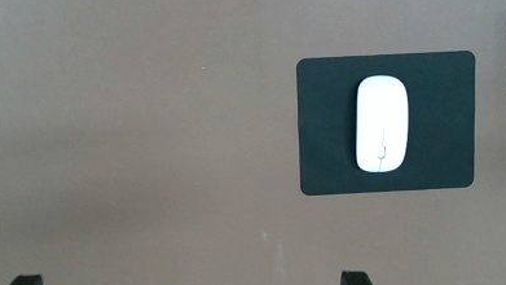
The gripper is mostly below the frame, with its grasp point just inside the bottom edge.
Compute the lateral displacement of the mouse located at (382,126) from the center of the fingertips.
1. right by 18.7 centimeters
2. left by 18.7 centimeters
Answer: 1
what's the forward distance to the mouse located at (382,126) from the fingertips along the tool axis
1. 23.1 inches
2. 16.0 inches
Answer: 2
